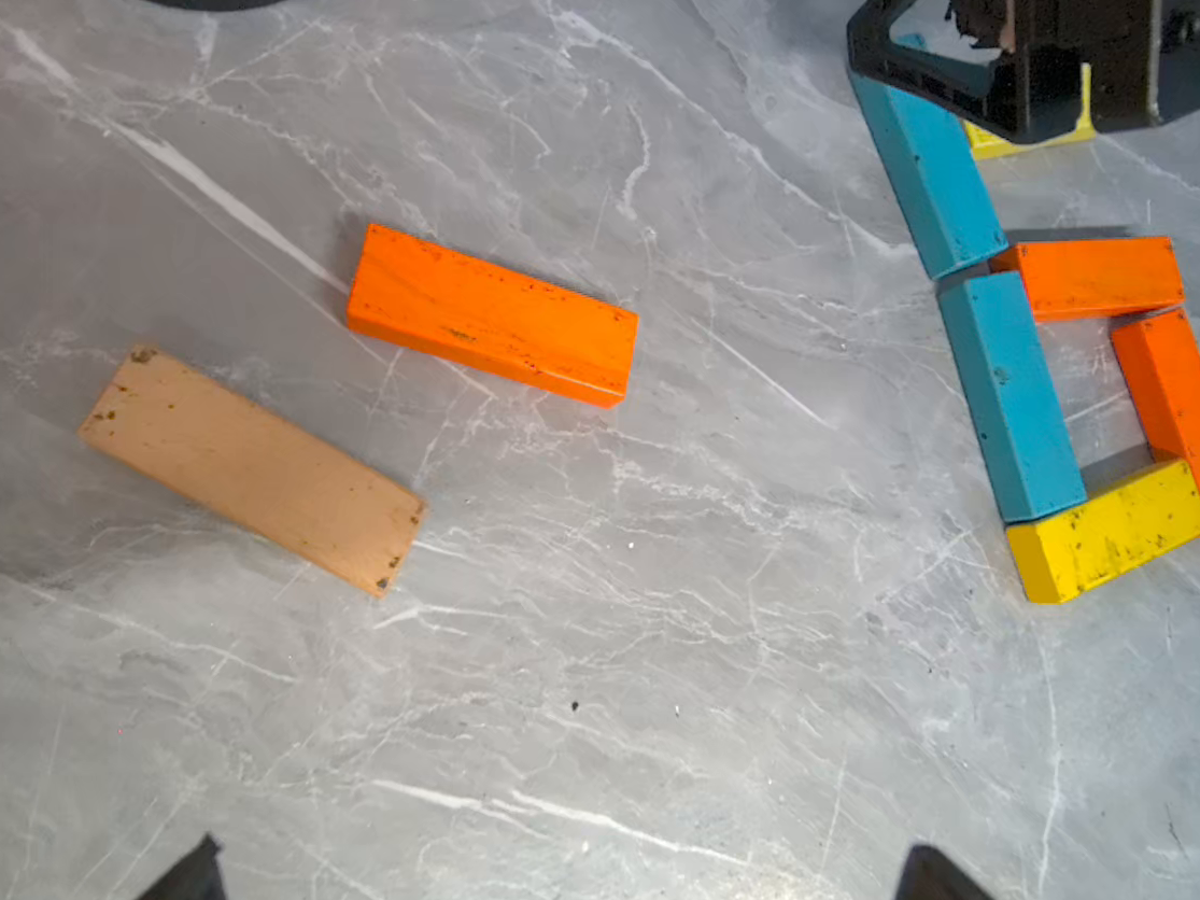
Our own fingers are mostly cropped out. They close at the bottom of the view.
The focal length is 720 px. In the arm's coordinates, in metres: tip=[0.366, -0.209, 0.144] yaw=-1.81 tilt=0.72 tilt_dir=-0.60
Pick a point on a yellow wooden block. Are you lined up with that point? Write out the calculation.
Yellow wooden block: pixel (1145, 515)
Where the gripper would land if lowered vertically: (441, 744)
Error right in the image ≈ 0.279 m
Error up in the image ≈ 0.073 m
Image right, in the arm's axes = (cos(yaw), sin(yaw)) = (cos(-1.81), sin(-1.81)) = (-0.237, -0.972)
Image up, in the arm's axes = (-sin(yaw), cos(yaw)) = (0.972, -0.237)
Move = error right * image right + error up * image up = 0.279 * (-0.237, -0.972) + 0.073 * (0.972, -0.237) = (0.005, -0.288) m
Goal = tip + move = (0.366, -0.209) + (0.005, -0.288) = (0.371, -0.497) m
Length of the move = sqrt(0.005^2 + (-0.288)^2) = 0.288 m
Lined up (within 0.02 m)? 0.288 >= 0.02, so no
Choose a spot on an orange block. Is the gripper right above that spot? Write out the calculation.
Orange block: pixel (435, 299)
Where the gripper would land if lowered vertically: (441, 744)
Error right in the image ≈ -0.008 m
Error up in the image ≈ 0.123 m
Image right, in the arm's axes = (cos(yaw), sin(yaw)) = (cos(-1.81), sin(-1.81)) = (-0.237, -0.972)
Image up, in the arm's axes = (-sin(yaw), cos(yaw)) = (0.972, -0.237)
Move = error right * image right + error up * image up = -0.008 * (-0.237, -0.972) + 0.123 * (0.972, -0.237) = (0.121, -0.021) m
Goal = tip + move = (0.366, -0.209) + (0.121, -0.021) = (0.487, -0.230) m
Length of the move = sqrt(0.121^2 + (-0.021)^2) = 0.123 m
Lined up (within 0.02 m)? 0.123 >= 0.02, so no
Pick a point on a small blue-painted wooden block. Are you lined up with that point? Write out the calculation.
Small blue-painted wooden block: pixel (994, 340)
Where the gripper would land if lowered vertically: (441, 744)
Error right in the image ≈ 0.207 m
Error up in the image ≈ 0.134 m
Image right, in the arm's axes = (cos(yaw), sin(yaw)) = (cos(-1.81), sin(-1.81)) = (-0.237, -0.972)
Image up, in the arm's axes = (-sin(yaw), cos(yaw)) = (0.972, -0.237)
Move = error right * image right + error up * image up = 0.207 * (-0.237, -0.972) + 0.134 * (0.972, -0.237) = (0.081, -0.233) m
Goal = tip + move = (0.366, -0.209) + (0.081, -0.233) = (0.447, -0.442) m
Length of the move = sqrt(0.081^2 + (-0.233)^2) = 0.247 m
Lined up (within 0.02 m)? 0.247 >= 0.02, so no
